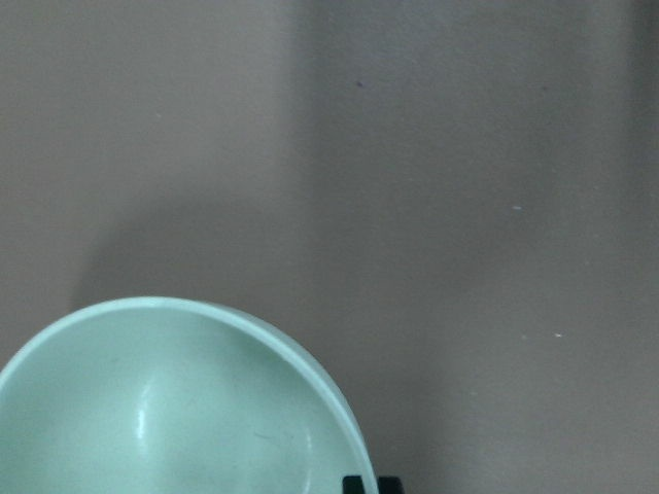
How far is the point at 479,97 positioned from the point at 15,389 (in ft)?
0.68

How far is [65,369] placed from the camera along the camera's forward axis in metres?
0.18

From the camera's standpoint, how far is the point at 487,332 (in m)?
0.19

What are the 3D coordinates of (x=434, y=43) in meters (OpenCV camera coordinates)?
(0.040, -0.079, 0.186)

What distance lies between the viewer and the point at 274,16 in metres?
0.19

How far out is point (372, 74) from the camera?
0.622ft

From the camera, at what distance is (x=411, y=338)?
19.7 cm

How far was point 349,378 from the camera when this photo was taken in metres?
0.20

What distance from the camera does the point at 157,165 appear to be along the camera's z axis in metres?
0.20

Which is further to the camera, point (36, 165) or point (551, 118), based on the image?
point (36, 165)

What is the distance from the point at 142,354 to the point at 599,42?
212mm

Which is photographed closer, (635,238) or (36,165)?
(635,238)

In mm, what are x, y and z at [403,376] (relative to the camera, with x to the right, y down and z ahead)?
(30, 55, 199)

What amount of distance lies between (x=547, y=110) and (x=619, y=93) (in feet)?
0.09

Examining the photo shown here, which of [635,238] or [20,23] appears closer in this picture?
[635,238]

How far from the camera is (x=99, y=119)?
20.5cm

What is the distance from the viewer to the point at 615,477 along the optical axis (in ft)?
0.63

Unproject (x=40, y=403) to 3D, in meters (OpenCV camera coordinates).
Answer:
(-0.109, 0.060, 0.178)

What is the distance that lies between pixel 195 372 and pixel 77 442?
0.05m

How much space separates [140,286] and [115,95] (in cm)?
8.3

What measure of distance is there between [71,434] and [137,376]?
0.03 metres
